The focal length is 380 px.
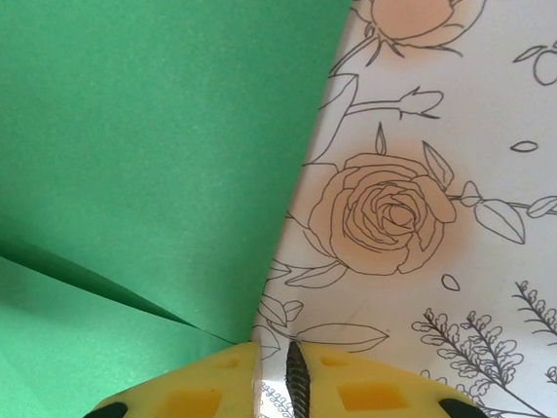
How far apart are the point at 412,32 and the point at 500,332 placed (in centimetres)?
6.4

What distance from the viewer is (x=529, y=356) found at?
0.267 feet

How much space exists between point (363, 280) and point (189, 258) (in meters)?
0.039

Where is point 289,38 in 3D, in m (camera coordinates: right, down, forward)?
(0.002, -0.031, 0.069)

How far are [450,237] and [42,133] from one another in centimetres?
8.8

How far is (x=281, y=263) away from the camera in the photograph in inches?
3.32

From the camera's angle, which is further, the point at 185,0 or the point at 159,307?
the point at 159,307

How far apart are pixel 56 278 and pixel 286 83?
7.2cm

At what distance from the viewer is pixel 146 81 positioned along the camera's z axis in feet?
0.245

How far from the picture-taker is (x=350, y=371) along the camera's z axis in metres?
0.072

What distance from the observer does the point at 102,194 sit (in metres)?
0.083

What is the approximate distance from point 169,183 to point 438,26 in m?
0.059

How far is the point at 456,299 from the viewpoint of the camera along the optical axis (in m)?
0.080

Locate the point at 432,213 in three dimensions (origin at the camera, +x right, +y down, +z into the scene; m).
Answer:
(0.031, 0.001, 0.076)

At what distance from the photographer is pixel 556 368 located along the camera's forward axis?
81 millimetres

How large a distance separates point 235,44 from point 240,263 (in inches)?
1.76

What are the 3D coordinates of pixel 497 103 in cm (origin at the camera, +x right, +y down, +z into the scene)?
(3.9, -1.9, 6.8)

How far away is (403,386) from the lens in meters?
0.067

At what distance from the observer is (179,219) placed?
82 mm

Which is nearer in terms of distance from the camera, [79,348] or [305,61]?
[305,61]

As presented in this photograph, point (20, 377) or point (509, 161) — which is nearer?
point (509, 161)
